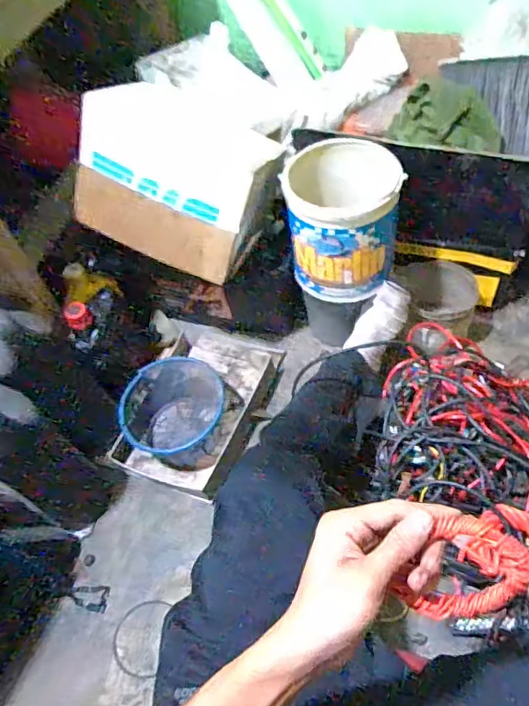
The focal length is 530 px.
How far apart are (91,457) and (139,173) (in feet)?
1.577

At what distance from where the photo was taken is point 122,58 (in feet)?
3.344

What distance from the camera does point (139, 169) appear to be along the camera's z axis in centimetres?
87.8

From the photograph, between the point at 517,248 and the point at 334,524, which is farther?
the point at 517,248

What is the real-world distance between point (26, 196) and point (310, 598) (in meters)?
0.777

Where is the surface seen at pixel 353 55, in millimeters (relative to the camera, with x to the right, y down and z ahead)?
(177, -567, 1099)

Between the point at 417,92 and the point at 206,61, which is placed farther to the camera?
the point at 206,61

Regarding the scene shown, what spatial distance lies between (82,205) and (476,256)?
702mm

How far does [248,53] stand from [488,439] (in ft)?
2.927

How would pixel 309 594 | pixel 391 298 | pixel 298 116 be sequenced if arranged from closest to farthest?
1. pixel 309 594
2. pixel 391 298
3. pixel 298 116

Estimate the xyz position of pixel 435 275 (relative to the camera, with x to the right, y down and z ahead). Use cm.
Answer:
(33.9, -14.8, 104.6)

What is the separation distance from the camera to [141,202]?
0.877 metres

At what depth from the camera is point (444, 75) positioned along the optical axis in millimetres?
925

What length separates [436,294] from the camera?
1055 mm

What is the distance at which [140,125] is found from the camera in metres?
0.890

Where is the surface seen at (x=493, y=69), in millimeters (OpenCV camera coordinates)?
(383, -463, 915)

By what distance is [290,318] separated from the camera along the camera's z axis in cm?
111.0

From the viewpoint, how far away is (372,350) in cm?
92.7

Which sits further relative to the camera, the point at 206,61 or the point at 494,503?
the point at 206,61

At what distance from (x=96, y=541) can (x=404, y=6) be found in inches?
46.56

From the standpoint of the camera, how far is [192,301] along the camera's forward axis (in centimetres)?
111.4

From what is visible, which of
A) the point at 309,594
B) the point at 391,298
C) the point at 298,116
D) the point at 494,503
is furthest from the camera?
the point at 298,116

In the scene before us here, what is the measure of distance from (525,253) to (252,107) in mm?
570
